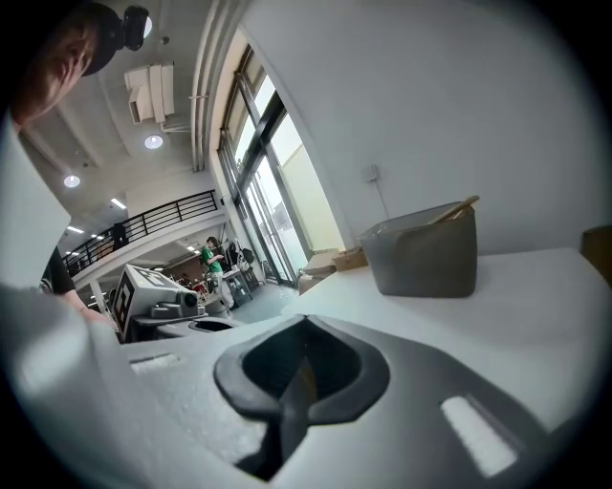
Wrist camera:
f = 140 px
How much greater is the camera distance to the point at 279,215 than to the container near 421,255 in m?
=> 2.00
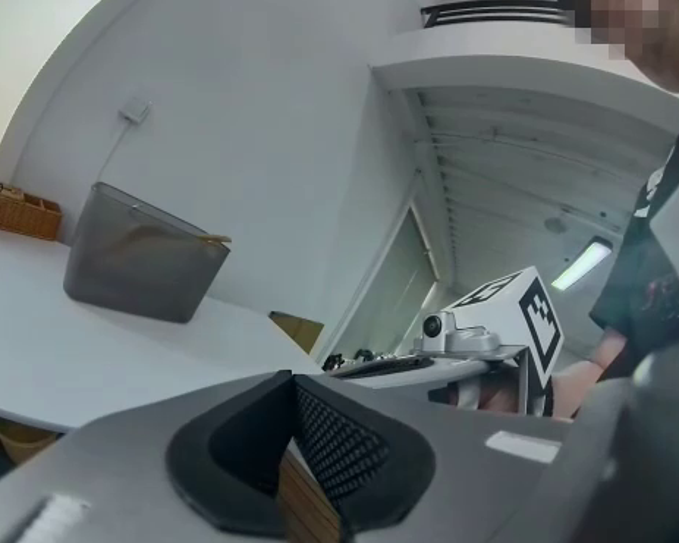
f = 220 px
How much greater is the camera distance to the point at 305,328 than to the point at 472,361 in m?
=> 1.52
